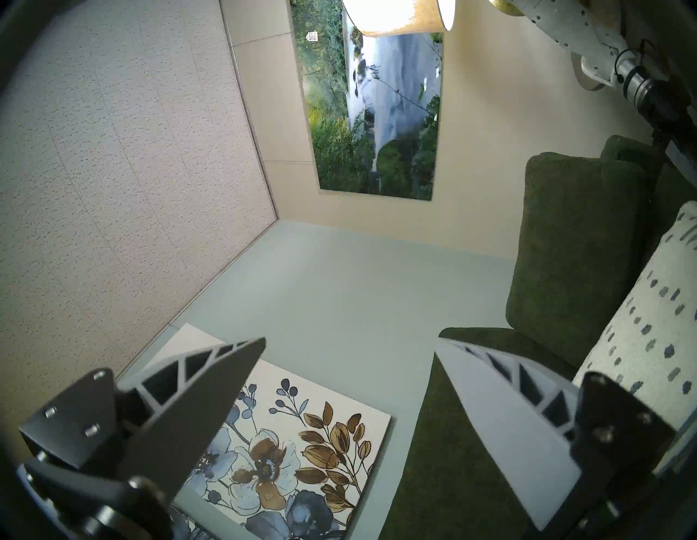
1. Which is closer to where the photo was taken from, the surface at (268, 111) or the surface at (587, 100)?
The nearer one is the surface at (587, 100).
2. I want to know how far the surface at (412, 389) is from the camera.
Looks like 1.12m.
3. Tell me: the surface at (424, 222) or the surface at (268, 323), which is nearer the camera?
The surface at (268, 323) is closer to the camera.
4. Given 1.5m, is the surface at (551, 346) nearer the camera than that?
yes
5. please estimate depth for the surface at (203, 304)
It's roughly 1.62m from the lens.
